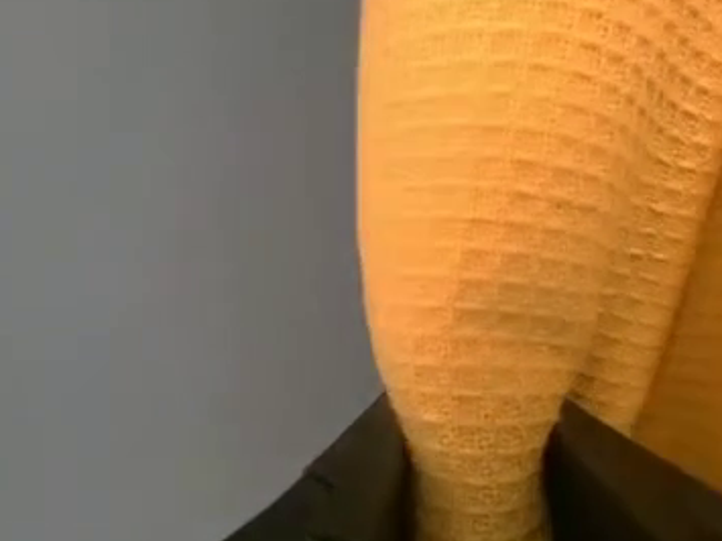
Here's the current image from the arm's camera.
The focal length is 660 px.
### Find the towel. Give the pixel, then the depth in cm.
[607, 182], 8.6 cm

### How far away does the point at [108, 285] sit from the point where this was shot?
16.7 cm.

